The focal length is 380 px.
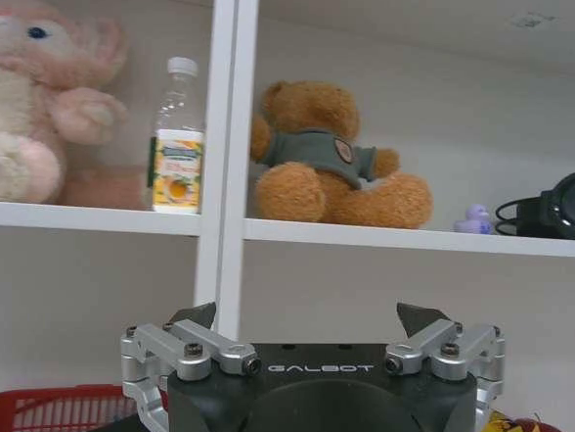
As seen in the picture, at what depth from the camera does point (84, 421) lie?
50.7 cm

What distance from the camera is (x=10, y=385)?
1.629 feet

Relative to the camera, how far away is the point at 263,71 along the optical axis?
59.1 cm

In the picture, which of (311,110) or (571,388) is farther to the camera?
(571,388)

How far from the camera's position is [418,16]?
57.5 cm

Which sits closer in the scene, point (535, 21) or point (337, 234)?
point (337, 234)

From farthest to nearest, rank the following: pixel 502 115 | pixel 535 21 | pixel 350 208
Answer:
pixel 502 115 → pixel 535 21 → pixel 350 208

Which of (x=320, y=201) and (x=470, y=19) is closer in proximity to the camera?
(x=320, y=201)

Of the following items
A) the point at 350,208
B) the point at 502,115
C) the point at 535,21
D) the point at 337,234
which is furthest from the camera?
the point at 502,115

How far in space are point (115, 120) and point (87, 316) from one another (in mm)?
275

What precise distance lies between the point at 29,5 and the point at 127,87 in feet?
0.453

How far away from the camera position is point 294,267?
59.2 cm

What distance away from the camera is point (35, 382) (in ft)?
1.653

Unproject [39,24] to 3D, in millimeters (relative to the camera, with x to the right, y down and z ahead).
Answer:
(-279, -216, 432)

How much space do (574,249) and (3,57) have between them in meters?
0.655

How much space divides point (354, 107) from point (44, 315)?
502mm

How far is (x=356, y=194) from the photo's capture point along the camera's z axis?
461mm

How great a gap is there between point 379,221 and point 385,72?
0.333 meters

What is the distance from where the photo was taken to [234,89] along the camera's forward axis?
0.342 metres

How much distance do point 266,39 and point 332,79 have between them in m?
0.121

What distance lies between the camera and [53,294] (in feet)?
1.681

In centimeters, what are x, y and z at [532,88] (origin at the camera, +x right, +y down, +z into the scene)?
(45.4, -23.6, 70.7)

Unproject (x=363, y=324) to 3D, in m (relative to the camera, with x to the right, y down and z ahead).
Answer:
(0.122, 0.175, 0.613)
